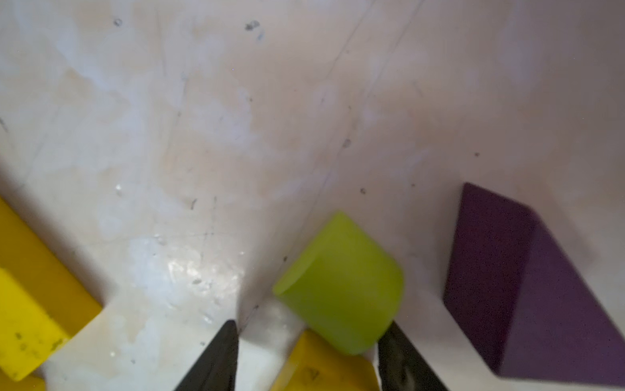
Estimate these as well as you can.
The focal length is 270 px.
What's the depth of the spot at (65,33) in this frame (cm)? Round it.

Around 8 cm

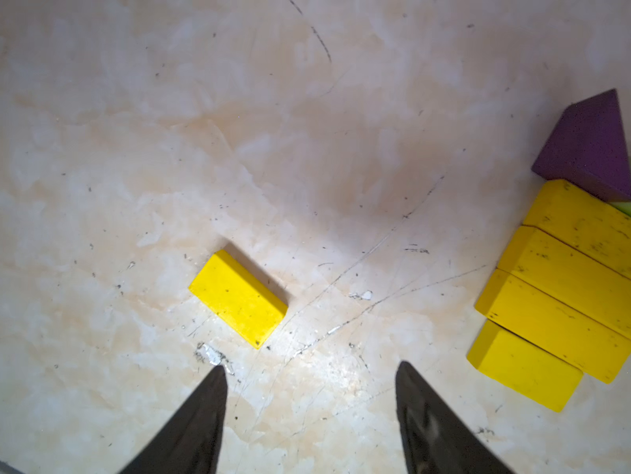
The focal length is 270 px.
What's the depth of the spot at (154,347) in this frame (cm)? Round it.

Around 19 cm

